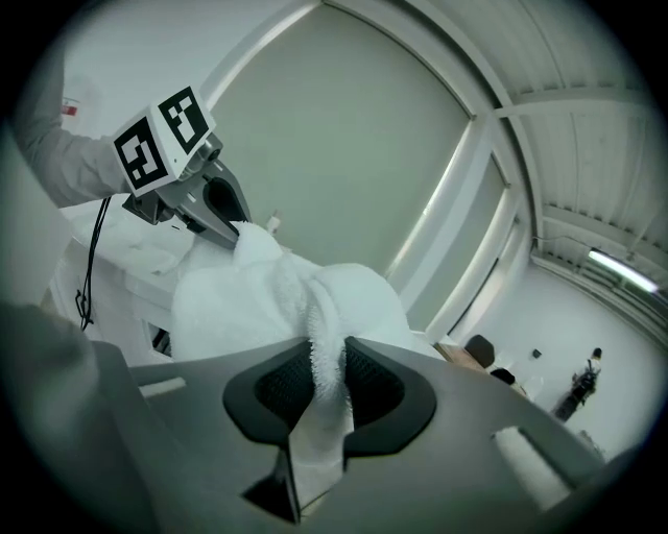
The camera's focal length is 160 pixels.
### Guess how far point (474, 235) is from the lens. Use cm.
127.4 centimeters.

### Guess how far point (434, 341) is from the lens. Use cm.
143.2 centimeters.

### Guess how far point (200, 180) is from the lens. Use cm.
13.3 centimeters.

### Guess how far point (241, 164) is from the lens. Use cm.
66.6 centimeters.

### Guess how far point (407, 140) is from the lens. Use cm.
82.3 centimeters.

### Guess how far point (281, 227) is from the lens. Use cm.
84.6 centimeters.

